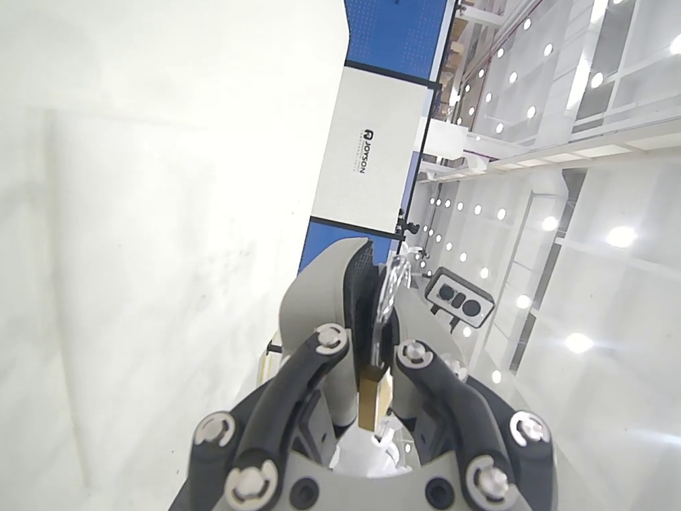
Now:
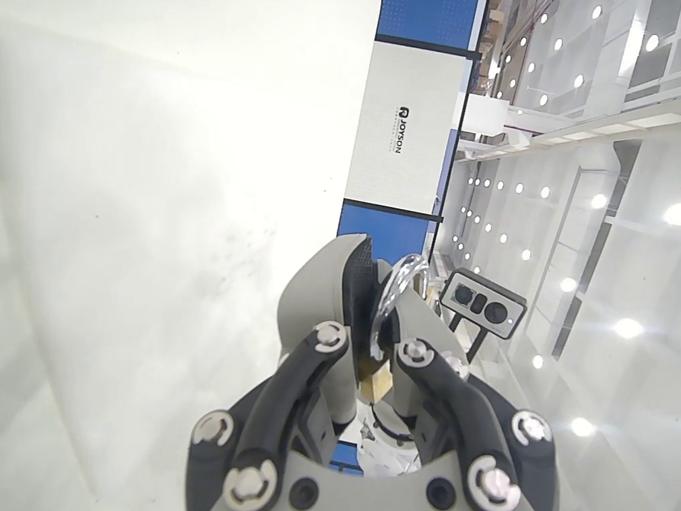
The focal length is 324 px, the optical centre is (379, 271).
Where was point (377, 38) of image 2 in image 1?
[345, 65]
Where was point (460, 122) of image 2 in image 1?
[422, 145]
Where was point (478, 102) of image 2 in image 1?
[439, 128]
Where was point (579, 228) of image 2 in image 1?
[532, 248]
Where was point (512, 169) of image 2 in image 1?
[471, 191]
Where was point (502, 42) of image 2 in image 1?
[462, 72]
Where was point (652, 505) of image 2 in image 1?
out of view
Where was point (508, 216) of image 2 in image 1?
[468, 236]
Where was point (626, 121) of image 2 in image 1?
[573, 151]
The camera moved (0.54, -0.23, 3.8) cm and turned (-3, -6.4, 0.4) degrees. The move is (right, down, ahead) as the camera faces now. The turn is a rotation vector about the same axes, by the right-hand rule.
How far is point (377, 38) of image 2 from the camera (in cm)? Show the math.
Match in image 1: (345, 65)
Lens distortion: too large to triangulate
Estimated depth ≈ 255.7 cm
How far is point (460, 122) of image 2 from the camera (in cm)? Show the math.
Match in image 1: (422, 145)
Lens distortion: small
With the camera's turn undone = (422, 145) rotated by (3, 6.4, -0.4) degrees = (460, 122)
Parallax in x = 460 - 460 = 0 px, too small to triangulate
Estimated depth ≈ 270.3 cm
